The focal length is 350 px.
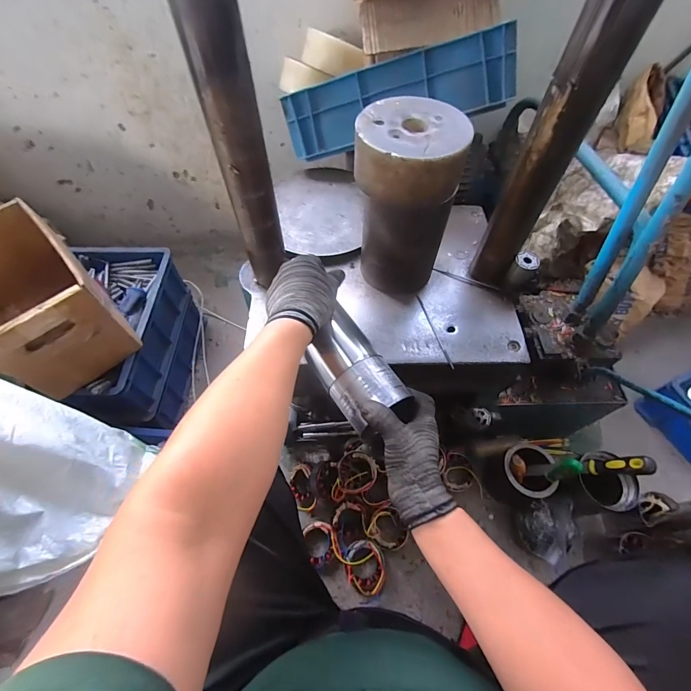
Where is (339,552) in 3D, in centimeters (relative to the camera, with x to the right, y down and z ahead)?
(-1.2, 45.2, 77.4)

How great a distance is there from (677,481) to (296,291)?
3.448 ft

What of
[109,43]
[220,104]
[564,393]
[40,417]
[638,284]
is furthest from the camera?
[638,284]

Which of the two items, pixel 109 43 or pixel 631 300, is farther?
pixel 631 300

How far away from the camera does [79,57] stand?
820mm

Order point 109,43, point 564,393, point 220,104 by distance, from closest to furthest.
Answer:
point 220,104 → point 564,393 → point 109,43

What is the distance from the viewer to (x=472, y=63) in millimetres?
628

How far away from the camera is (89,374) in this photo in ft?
2.38

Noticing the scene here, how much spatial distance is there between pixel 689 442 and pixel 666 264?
478 mm

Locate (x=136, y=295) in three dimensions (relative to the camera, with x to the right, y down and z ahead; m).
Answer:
(-0.488, -0.116, 0.827)

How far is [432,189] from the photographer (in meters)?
0.45

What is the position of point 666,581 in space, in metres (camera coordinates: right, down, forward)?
(0.333, 0.245, 0.368)

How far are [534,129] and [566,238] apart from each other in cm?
37.9

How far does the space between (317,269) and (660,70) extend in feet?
3.15

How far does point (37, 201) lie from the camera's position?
1.17 meters

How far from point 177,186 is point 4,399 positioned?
87.7 cm

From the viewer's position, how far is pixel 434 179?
436 millimetres

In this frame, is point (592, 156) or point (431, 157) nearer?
point (431, 157)

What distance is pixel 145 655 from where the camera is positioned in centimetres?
18.8

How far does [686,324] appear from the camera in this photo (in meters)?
1.15

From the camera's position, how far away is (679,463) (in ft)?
2.92

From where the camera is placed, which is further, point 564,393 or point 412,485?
point 564,393

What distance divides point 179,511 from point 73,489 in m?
0.46
